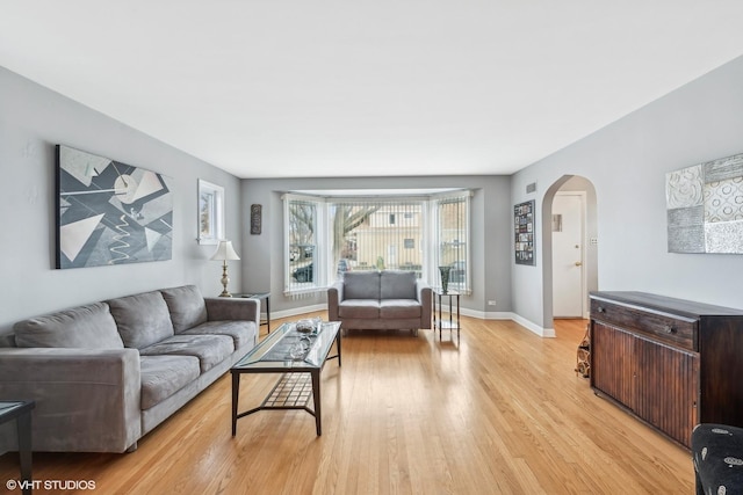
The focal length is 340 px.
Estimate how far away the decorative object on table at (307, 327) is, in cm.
307.9
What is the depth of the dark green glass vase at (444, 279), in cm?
466.8
